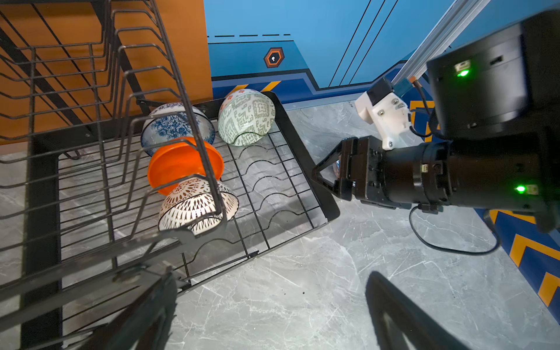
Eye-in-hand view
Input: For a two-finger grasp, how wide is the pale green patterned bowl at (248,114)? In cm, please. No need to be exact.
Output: To fit around the pale green patterned bowl at (248,114), the fingers should spread 10 centimeters.
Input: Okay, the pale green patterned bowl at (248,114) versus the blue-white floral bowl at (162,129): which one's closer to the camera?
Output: Of the pale green patterned bowl at (248,114) and the blue-white floral bowl at (162,129), nearest the camera position is the blue-white floral bowl.
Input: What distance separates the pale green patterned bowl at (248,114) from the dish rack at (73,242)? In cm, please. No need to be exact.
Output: Measured point to point, the pale green patterned bowl at (248,114) and the dish rack at (73,242) are 33 centimeters apart.
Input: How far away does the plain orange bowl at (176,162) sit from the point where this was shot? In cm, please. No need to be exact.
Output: From the viewpoint of this photo, the plain orange bowl at (176,162) is 29 centimeters away.
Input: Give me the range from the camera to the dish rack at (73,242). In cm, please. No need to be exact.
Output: The distance between the lens and the dish rack at (73,242) is 30 centimeters.
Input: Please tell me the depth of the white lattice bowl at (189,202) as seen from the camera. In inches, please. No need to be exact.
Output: In camera coordinates, the white lattice bowl at (189,202) has a depth of 10 inches.
